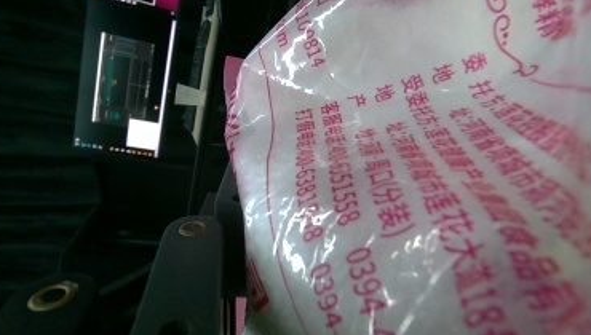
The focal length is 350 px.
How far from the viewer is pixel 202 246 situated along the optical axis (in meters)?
0.073

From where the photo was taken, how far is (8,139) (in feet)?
6.255

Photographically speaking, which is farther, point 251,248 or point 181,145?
point 181,145

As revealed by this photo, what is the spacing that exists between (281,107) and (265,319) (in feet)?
0.227

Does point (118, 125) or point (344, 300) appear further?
point (118, 125)

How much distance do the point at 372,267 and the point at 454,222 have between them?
1.8 cm

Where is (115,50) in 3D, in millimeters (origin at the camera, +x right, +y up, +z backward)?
(-850, 555, -1629)

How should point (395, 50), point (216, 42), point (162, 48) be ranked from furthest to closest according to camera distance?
point (162, 48), point (216, 42), point (395, 50)

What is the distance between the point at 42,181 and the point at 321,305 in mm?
2418

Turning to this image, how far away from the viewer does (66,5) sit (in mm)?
1867

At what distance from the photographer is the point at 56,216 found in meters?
2.019

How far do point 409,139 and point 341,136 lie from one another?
0.018 meters

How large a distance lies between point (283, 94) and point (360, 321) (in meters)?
0.081

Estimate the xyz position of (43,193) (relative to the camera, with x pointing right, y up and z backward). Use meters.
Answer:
(-1.475, -0.155, -1.987)

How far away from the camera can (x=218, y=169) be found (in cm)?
174.0

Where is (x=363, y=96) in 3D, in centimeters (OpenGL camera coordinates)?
(2.1, 2.2, -10.8)

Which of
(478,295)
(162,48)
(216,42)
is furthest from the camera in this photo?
(162,48)

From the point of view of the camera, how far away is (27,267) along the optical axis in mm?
2025

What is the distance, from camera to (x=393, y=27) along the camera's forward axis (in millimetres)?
113

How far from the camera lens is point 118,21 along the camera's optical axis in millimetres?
1616

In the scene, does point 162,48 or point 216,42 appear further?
point 162,48

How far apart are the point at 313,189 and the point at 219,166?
1737 mm

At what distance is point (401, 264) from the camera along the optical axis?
0.065 metres
